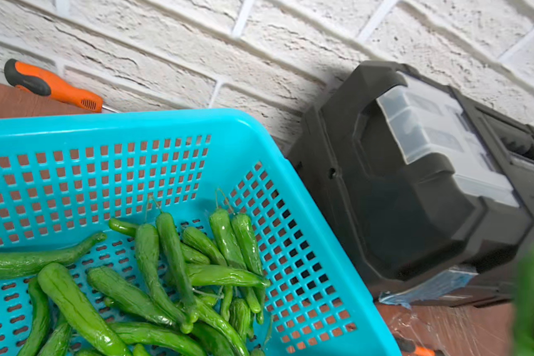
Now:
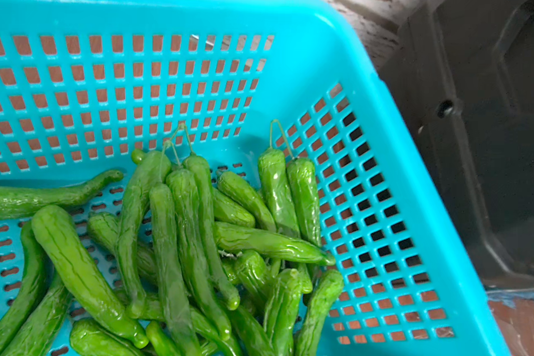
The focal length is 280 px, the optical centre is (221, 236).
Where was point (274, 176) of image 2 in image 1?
[222, 228]
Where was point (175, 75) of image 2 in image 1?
[144, 164]
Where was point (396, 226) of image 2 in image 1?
[309, 255]
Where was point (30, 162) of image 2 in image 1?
[35, 232]
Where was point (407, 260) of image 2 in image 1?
[320, 278]
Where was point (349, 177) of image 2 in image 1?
[275, 224]
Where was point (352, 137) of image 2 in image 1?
[273, 196]
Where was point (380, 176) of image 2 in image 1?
[294, 221]
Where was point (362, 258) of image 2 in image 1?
[292, 282]
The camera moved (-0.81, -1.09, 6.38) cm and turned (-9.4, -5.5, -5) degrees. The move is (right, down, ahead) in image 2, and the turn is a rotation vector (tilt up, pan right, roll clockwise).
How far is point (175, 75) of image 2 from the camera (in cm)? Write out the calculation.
Same point in image 1: (144, 164)
Lens distortion: small, but non-square pixels can throw off triangulation
Depth by eye: about 16.7 cm
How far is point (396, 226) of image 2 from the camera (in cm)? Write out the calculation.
Same point in image 1: (309, 255)
Lens distortion: small
Corrected for the turn = (309, 255) rotated by (9.4, 5.5, 5) degrees = (340, 218)
Parallax in x = 340 - 396 = -56 px
Pixels from centre = 340 - 221 = 119 px
Depth = (focal length * move right - pixels from centre * move ahead) / parallax = (280 * (-0.81) - 119 * 6.38) / (-56) = (-226.8 - 759.22) / (-56) = -986.02 / (-56) = 17.6 cm
